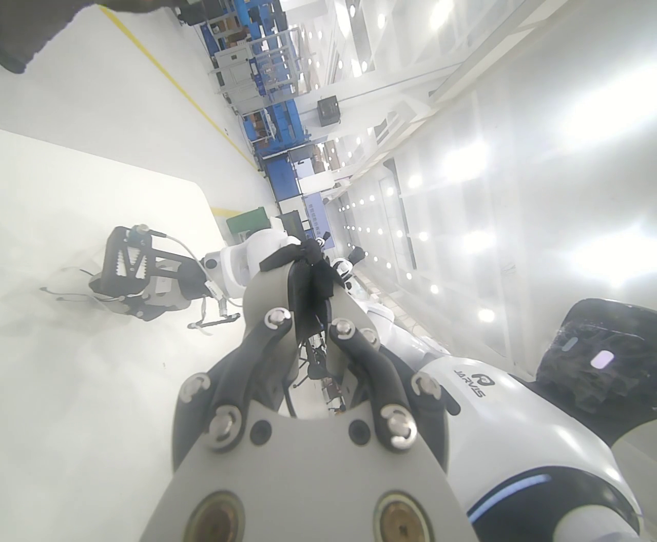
Who's closer to the camera, the dark strip near (308, 280) or the spot at (128, 63)?

The dark strip near (308, 280)

Report the depth value at the spot at (323, 15). A rough figure will do.

16ft

Compare the depth of the spot at (518, 147) and the spot at (89, 534). Which is farther?

The spot at (518, 147)

Using depth, how far is the spot at (324, 57) from the spot at (583, 157)? A rough figure will do.

18ft

What distance is the spot at (583, 157) from the camera at? A rough figure will do.

7ft

How much distance separates the camera from the spot at (420, 189)? A rough figure will do.

16ft

